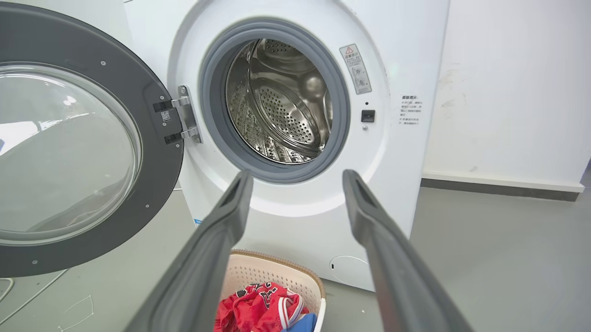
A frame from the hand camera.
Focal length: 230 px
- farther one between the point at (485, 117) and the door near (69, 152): The point at (485, 117).
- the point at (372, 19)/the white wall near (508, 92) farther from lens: The white wall near (508, 92).
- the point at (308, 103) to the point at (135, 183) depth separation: 35 centimetres.
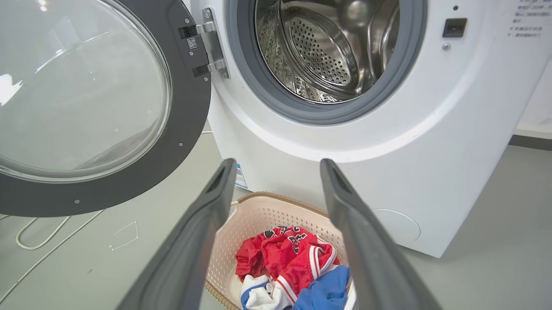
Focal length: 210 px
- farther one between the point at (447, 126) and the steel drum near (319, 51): The steel drum near (319, 51).
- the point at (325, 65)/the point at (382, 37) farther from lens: The point at (325, 65).
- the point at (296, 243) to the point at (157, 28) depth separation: 12 centimetres.
